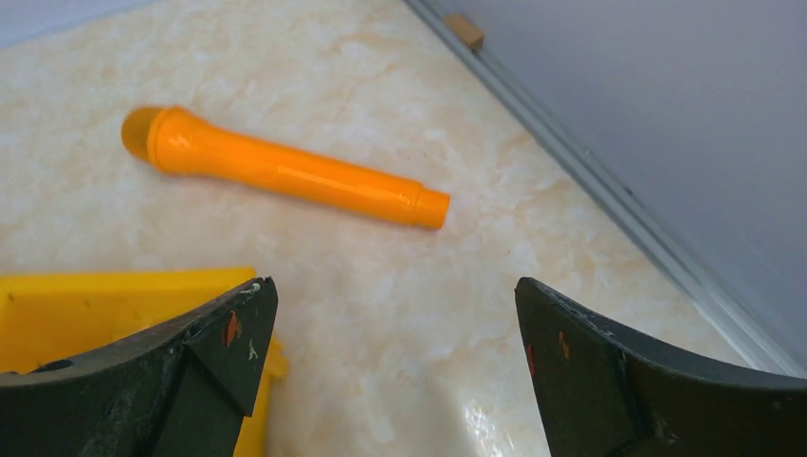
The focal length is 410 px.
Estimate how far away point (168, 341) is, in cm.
8.6
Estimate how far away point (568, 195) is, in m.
0.303
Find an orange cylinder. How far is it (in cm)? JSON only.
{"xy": [286, 170], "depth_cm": 27.3}
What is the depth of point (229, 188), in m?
0.306
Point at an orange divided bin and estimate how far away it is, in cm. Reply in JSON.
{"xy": [96, 305], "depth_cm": 19.9}
